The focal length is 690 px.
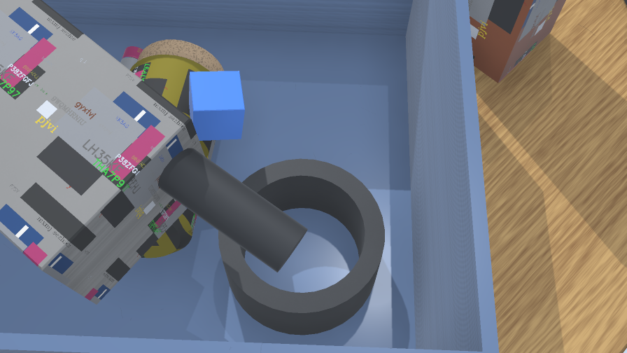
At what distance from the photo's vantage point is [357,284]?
400 mm

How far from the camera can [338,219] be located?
1.541ft

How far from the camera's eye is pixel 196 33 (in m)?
0.54

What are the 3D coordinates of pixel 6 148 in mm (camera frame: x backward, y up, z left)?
(-303, 12, 135)

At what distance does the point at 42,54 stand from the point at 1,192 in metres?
0.07

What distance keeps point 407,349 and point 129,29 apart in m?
0.38

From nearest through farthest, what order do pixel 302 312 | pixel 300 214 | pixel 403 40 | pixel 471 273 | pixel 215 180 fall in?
pixel 471 273
pixel 215 180
pixel 302 312
pixel 300 214
pixel 403 40

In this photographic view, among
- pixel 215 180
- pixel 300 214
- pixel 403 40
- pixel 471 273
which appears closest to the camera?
pixel 471 273

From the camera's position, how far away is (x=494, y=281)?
0.46m

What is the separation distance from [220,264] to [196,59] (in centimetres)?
13.6

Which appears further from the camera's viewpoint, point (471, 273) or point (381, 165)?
point (381, 165)

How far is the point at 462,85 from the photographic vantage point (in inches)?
12.63

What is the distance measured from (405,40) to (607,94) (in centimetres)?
15.9

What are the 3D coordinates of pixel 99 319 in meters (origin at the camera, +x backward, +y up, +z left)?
(-0.437, -0.091, 0.135)

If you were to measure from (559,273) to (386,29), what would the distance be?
0.22 metres

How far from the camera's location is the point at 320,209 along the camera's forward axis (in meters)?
0.47

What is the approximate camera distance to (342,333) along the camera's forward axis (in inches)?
17.11

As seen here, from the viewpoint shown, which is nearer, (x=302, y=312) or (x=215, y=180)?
(x=215, y=180)

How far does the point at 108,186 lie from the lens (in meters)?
0.30

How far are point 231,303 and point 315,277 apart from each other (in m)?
0.06

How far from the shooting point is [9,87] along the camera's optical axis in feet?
1.03

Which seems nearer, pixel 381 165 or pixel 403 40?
pixel 381 165

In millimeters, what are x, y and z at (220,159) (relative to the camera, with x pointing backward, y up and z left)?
(-491, 12, 66)
